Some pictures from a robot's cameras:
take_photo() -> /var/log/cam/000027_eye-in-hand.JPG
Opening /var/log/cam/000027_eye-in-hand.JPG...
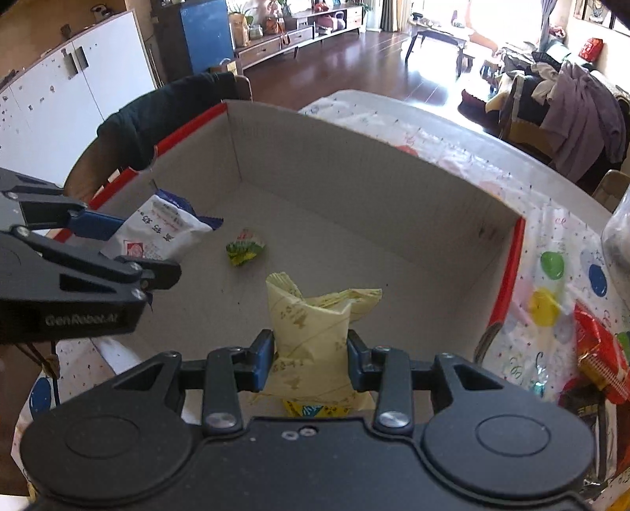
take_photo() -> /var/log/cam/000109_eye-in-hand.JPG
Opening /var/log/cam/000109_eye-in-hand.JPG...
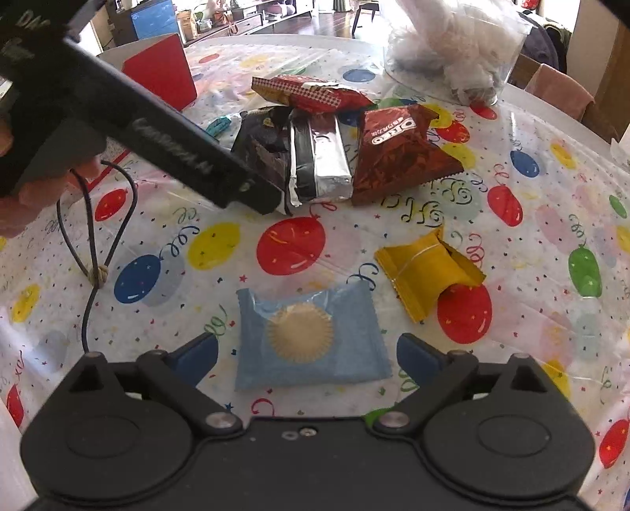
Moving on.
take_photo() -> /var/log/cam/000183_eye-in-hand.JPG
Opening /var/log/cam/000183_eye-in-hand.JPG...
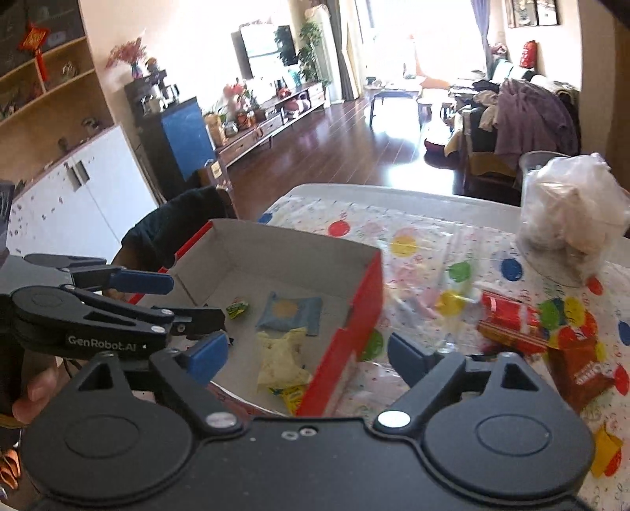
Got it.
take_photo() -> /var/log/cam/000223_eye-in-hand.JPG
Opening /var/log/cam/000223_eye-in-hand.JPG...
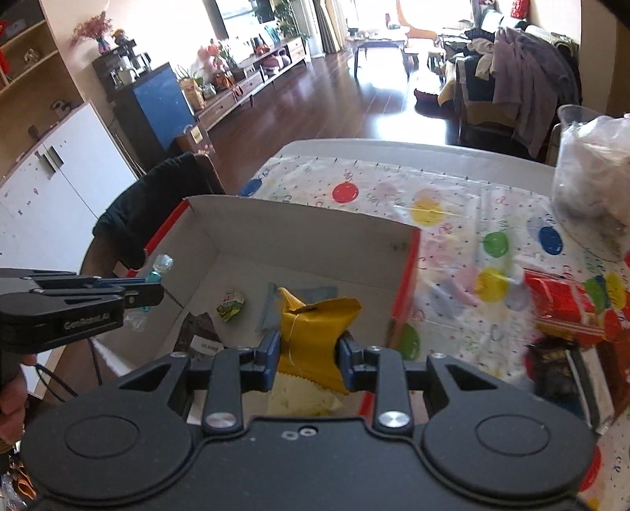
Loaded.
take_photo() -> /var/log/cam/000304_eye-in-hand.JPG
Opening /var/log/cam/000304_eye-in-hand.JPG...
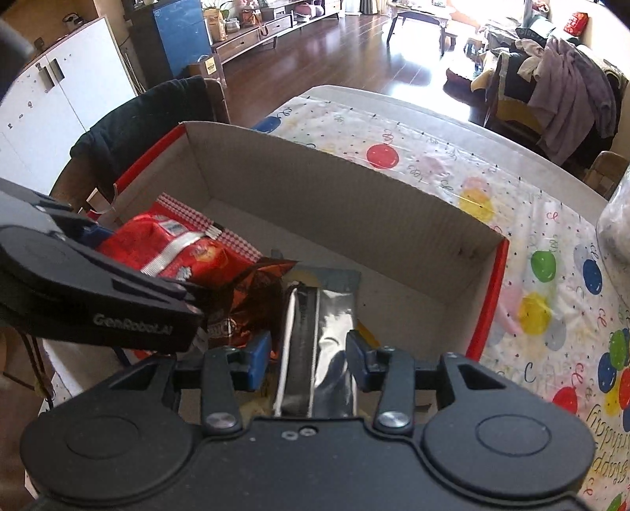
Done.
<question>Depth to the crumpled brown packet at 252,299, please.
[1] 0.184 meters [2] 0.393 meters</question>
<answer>1</answer>
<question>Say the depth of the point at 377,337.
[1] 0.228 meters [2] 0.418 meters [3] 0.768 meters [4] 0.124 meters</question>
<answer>1</answer>
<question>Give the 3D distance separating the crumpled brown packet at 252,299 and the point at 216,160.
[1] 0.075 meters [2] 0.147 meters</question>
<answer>2</answer>
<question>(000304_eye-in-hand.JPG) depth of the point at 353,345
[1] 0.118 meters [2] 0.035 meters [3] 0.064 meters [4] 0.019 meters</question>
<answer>1</answer>
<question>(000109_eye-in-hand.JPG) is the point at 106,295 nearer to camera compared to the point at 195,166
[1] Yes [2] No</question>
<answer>2</answer>
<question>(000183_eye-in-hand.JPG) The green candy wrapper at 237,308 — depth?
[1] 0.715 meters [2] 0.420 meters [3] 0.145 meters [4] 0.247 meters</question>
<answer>2</answer>
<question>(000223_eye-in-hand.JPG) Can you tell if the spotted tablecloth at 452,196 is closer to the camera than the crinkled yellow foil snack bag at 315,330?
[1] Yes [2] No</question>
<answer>2</answer>
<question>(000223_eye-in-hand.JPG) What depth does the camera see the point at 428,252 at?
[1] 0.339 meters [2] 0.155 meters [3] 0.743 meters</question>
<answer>1</answer>
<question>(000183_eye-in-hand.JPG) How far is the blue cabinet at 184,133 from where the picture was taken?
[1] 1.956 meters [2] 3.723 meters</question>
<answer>1</answer>
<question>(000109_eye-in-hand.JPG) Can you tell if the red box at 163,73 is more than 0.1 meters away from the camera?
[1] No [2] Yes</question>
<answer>2</answer>
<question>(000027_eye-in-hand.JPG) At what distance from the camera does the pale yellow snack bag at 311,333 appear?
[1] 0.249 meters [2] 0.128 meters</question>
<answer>2</answer>
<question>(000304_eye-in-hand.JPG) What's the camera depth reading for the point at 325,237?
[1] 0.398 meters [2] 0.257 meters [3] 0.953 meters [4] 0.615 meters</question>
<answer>2</answer>
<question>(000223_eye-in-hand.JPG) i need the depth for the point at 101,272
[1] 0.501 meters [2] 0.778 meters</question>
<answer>1</answer>
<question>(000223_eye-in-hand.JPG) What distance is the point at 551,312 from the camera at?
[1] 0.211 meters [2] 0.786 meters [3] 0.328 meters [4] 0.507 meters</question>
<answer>1</answer>
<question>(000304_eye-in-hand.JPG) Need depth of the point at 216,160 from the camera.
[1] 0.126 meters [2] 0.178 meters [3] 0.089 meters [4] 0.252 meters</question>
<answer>4</answer>
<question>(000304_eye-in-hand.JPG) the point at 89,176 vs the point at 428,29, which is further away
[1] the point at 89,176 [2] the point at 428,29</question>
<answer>2</answer>
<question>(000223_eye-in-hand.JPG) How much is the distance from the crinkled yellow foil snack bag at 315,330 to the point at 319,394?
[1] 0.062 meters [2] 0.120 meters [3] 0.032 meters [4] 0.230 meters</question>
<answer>2</answer>
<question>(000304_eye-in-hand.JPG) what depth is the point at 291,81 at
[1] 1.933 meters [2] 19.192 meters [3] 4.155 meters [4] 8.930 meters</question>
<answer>1</answer>
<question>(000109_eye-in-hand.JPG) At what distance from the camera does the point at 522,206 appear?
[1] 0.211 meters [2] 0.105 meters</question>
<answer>1</answer>
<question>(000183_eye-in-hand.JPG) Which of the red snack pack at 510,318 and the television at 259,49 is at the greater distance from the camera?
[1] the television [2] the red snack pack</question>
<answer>1</answer>
